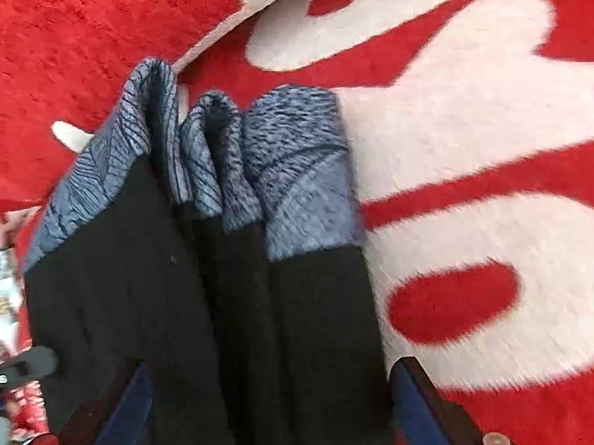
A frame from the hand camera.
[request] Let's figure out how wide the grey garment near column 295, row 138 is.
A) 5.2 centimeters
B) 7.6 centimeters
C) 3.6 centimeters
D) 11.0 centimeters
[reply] C) 3.6 centimeters
